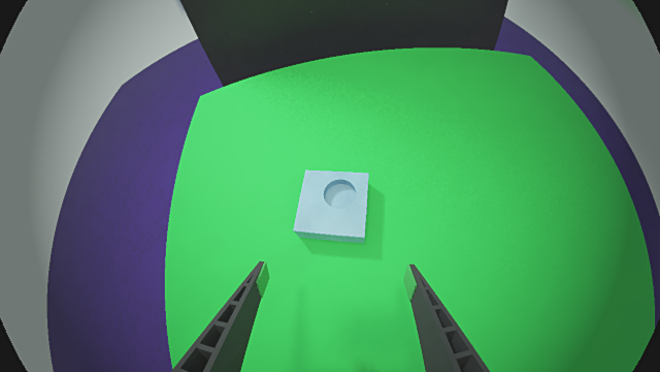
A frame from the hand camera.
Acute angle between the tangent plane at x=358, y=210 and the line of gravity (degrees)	90 degrees
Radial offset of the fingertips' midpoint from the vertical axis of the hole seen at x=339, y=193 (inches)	3.6 in
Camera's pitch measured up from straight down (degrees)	29 degrees
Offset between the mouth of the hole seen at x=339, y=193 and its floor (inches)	0.4 in
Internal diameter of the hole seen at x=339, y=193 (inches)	1.4 in
